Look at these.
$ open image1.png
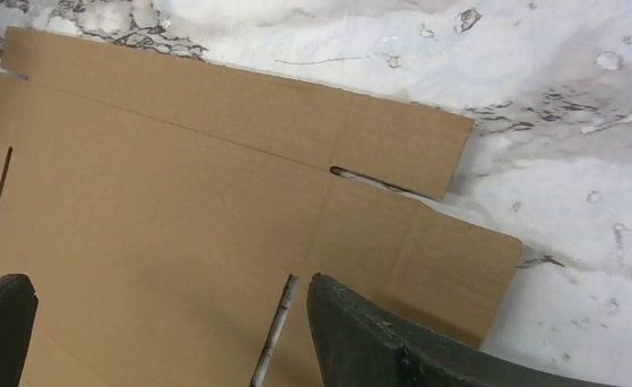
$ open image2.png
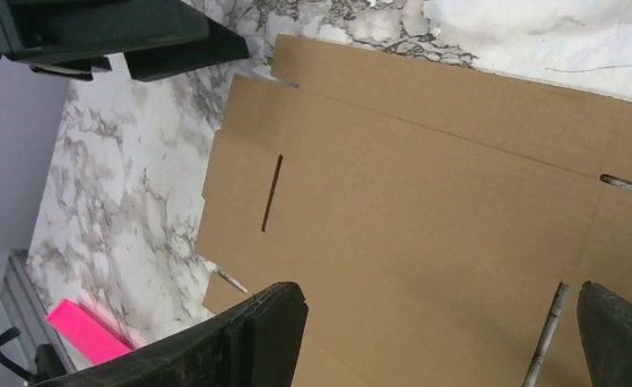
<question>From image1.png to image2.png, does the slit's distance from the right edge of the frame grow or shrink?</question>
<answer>Shrink</answer>
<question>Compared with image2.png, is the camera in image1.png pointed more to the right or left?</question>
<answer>Right</answer>
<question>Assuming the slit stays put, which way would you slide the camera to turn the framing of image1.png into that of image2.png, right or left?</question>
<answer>Left</answer>
